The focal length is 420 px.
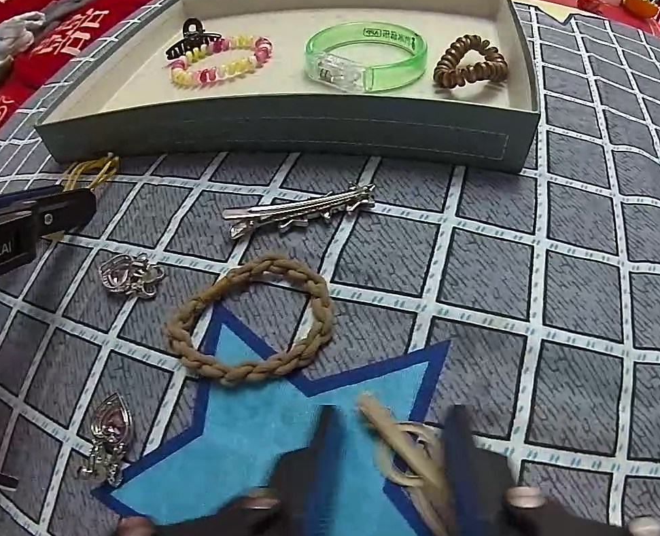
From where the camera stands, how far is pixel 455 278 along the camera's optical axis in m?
0.149

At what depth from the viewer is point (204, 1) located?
32.5 cm

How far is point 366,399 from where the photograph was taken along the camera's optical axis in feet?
0.419

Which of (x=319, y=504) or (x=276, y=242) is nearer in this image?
(x=319, y=504)

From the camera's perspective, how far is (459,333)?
137 mm

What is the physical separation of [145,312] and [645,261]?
0.212 m

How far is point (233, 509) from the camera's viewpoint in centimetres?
7.3

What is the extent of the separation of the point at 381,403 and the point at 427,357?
22 mm

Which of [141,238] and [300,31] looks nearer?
[141,238]

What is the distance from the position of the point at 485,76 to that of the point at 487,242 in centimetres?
11.0

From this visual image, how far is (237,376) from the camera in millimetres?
131

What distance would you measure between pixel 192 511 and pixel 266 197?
0.131 meters

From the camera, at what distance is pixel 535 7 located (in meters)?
0.316

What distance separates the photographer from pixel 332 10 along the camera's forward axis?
306mm

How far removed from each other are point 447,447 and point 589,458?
0.180ft

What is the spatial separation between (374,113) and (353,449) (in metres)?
0.132

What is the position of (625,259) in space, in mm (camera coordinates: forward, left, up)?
(146, -124, 7)

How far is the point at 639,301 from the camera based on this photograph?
0.134 meters

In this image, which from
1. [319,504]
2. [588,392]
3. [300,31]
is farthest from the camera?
[300,31]

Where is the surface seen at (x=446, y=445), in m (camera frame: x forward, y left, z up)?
(0.099, -0.029, -0.046)

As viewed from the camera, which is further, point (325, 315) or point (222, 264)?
point (222, 264)

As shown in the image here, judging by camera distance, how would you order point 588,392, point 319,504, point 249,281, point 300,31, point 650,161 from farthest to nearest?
point 300,31 > point 650,161 > point 249,281 > point 588,392 > point 319,504

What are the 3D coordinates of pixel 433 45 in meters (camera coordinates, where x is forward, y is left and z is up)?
(0.254, -0.066, 0.156)
